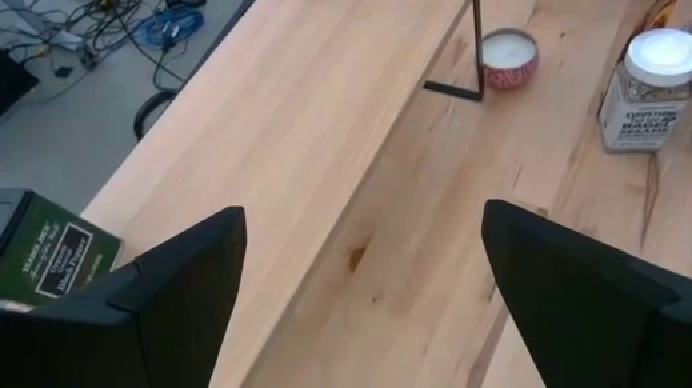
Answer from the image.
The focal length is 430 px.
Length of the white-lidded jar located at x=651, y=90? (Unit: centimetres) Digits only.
10.8
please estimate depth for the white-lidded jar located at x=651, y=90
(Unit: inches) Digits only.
12.1
